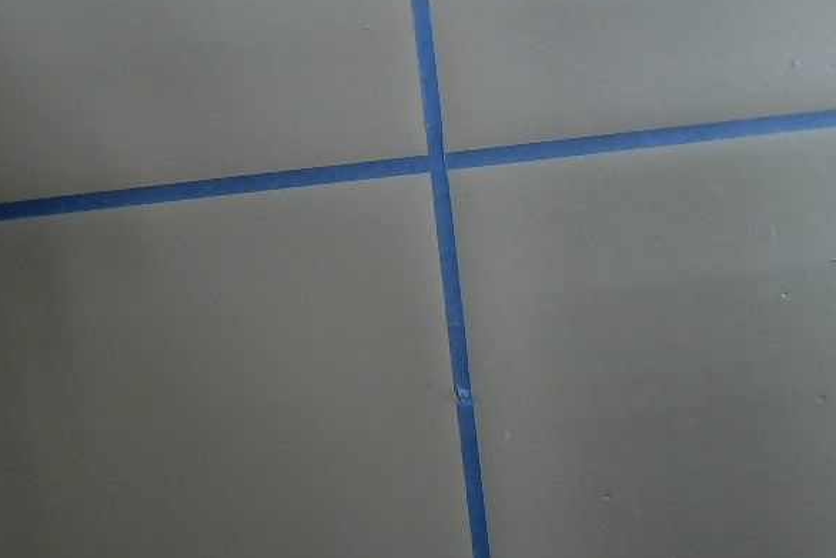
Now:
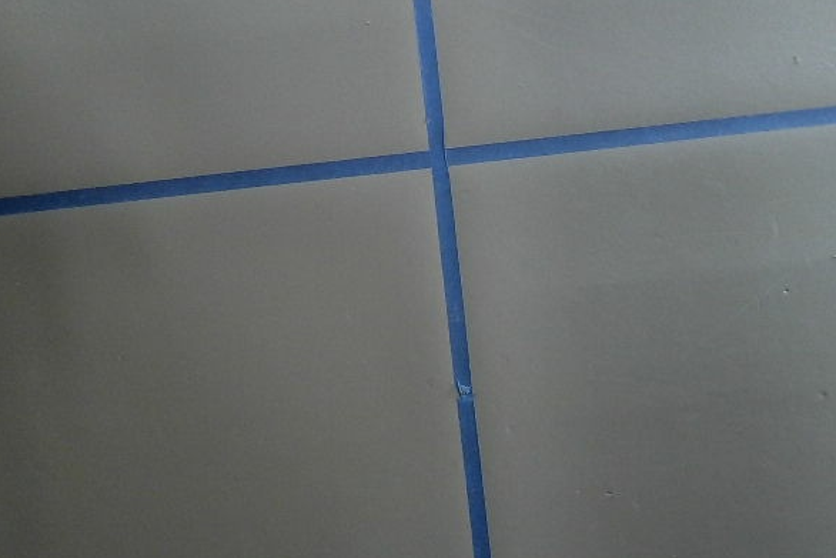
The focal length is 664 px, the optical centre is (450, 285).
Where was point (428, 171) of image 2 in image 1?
[427, 176]
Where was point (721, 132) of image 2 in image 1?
[719, 135]
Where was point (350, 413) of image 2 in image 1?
[349, 416]
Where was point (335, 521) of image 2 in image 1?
[335, 525]
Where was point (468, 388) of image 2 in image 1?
[467, 392]
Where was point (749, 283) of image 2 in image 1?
[748, 286]
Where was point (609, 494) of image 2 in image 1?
[609, 497]
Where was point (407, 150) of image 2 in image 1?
[406, 154]
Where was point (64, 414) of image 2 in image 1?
[64, 418]
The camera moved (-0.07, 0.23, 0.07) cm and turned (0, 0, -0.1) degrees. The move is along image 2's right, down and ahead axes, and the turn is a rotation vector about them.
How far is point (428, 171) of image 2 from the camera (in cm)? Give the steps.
In image 1: (427, 176)
Lens distortion: small
With the camera's turn undone = (427, 176) rotated by (0, 0, 0.1) degrees = (427, 176)
Shift in y = 176 − 171 = 5 px, too small to triangulate
Depth by eye ≈ 37.6 cm
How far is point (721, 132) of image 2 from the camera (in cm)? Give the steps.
In image 1: (719, 135)
Lens distortion: small
With the camera's turn undone = (719, 135) rotated by (0, 0, 0.1) degrees = (719, 135)
Shift in y = 135 − 132 = 3 px, too small to triangulate
Depth by eye ≈ 37.4 cm
